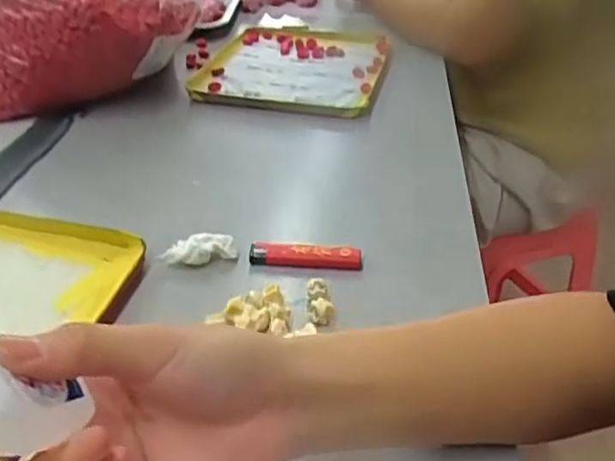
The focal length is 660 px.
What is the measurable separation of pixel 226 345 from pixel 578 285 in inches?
46.86

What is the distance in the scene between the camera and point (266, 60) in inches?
31.76

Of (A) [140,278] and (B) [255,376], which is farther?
(A) [140,278]

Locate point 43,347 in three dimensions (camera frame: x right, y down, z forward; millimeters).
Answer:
(-91, 40, 224)

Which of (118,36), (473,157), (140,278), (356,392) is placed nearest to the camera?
(356,392)

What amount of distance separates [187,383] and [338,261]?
0.745ft

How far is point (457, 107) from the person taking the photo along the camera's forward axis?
951mm

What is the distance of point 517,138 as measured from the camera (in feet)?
3.419

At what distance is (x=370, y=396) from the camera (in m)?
0.288

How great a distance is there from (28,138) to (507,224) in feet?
2.216

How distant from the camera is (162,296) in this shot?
0.461 m

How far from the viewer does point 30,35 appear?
1.924 feet

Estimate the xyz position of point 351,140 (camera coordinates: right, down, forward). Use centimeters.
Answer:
(4.6, -9.3, 68.2)

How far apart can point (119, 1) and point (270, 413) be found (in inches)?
17.95

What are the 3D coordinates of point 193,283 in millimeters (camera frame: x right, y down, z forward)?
(-81, 37, 461)

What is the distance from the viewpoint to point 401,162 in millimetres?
752

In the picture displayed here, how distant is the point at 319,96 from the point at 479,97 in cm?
32.9

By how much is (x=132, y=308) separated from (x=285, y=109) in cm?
30.2

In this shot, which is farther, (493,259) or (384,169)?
(493,259)

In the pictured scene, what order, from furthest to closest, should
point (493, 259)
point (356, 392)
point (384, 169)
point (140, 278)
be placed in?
point (493, 259), point (384, 169), point (140, 278), point (356, 392)

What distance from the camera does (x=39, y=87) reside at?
24.67 inches

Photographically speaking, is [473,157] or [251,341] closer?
[251,341]

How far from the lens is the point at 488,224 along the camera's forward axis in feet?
3.177
